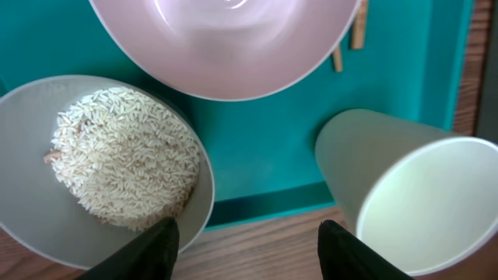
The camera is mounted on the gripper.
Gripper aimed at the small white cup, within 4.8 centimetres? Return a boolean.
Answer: false
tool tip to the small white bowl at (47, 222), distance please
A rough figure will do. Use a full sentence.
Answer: Measured at the fingertips, my distance to the small white bowl at (47, 222) is 15 centimetres.
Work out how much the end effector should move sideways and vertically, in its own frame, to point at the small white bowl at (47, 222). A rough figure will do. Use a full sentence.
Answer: To center the small white bowl at (47, 222) on the tool axis, the gripper moves 13 centimetres to the left and 5 centimetres down.
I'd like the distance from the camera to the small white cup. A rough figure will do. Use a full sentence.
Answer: The small white cup has a depth from the camera of 15 centimetres.
